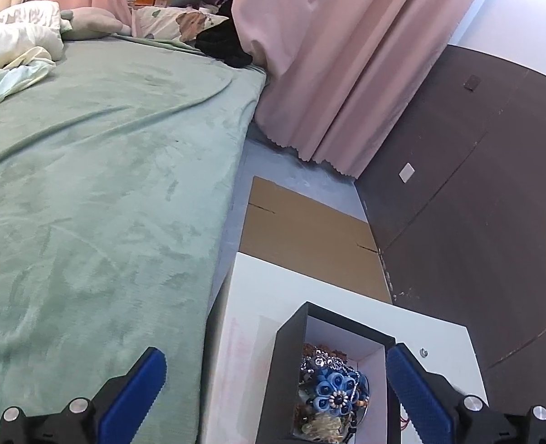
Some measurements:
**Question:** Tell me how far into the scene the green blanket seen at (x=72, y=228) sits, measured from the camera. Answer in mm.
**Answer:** 239 mm

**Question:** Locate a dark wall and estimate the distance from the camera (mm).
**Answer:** (x=503, y=205), 703 mm

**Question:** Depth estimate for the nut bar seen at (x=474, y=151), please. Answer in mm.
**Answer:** Can't see any nut bar

